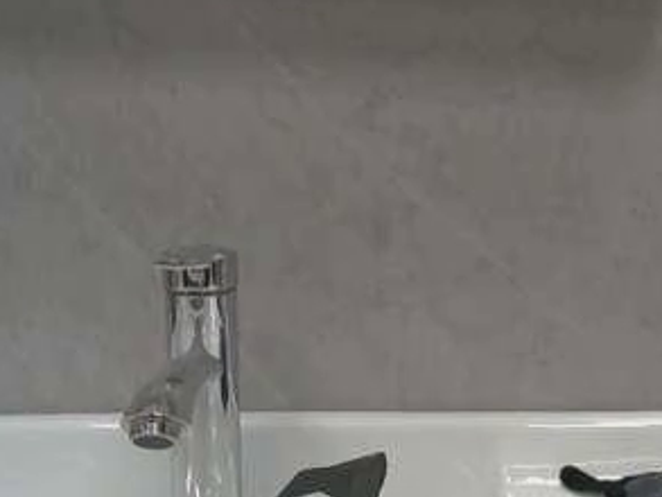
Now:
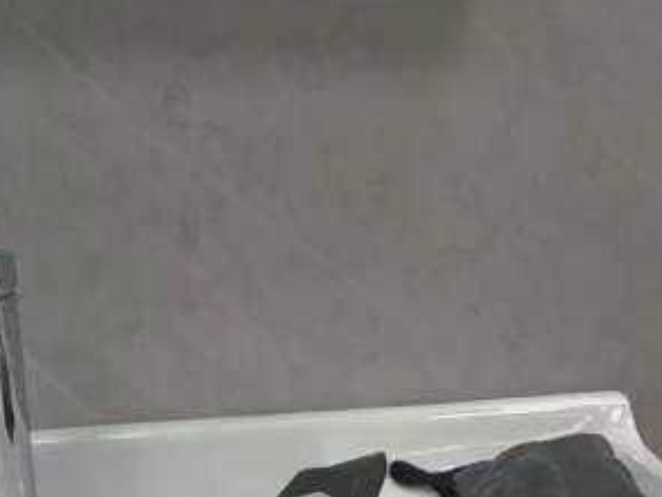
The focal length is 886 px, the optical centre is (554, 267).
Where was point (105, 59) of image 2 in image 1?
[314, 67]
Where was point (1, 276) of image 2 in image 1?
[225, 272]
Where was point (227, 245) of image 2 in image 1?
[416, 247]
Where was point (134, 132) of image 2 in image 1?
[337, 136]
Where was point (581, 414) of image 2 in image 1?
out of view
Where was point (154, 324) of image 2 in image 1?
[346, 318]
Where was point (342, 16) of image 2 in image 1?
[536, 32]
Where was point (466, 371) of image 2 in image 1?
[633, 380]
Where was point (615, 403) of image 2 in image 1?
out of view
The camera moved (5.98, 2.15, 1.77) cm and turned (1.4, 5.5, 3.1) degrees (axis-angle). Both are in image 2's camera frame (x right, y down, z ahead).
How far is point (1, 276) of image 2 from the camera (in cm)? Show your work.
Match in image 1: (225, 272)
Lens distortion: too large to triangulate
Depth by eye ≈ 46.8 cm
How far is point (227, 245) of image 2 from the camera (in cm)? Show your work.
Match in image 1: (416, 247)
Lens distortion: small
With the camera's turn undone = (416, 247) rotated by (-1.4, -5.5, -3.1) degrees = (327, 278)
Disparity in x = 327 - 227 = 100 px
Pixels from centre = 327 - 554 = -227 px
Depth = (focal length · move right - pixels from centre · move ahead) / disparity = (886 · 5.98 - (-227) · 1.77) / 100 = (5298.28 - (-401.79)) / 100 = 5700.07 / 100 = 57.0 cm
